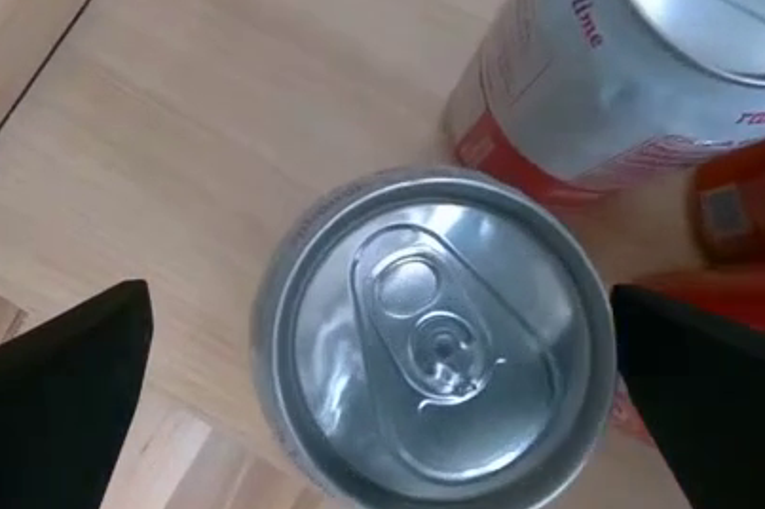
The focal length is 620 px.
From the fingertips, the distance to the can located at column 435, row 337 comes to 0.013 m.
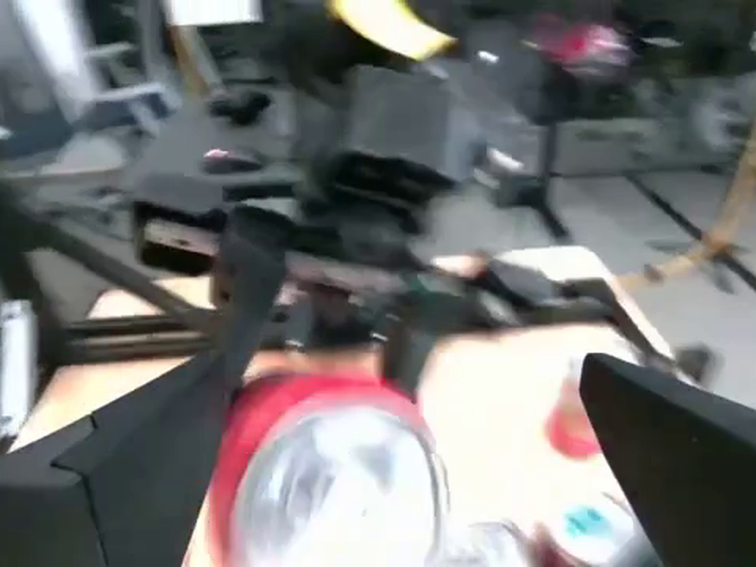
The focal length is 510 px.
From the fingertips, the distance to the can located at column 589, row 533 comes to 0.222 m.
